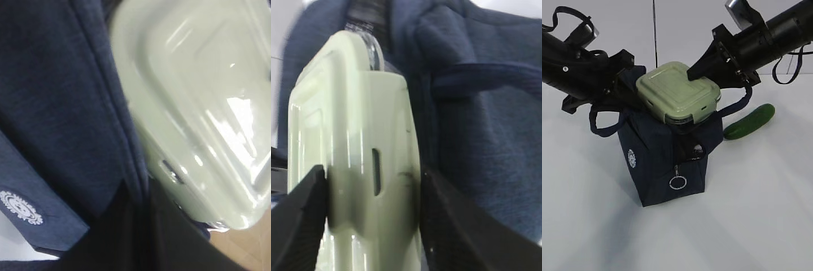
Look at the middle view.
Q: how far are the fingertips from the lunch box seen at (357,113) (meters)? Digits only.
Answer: 0.036
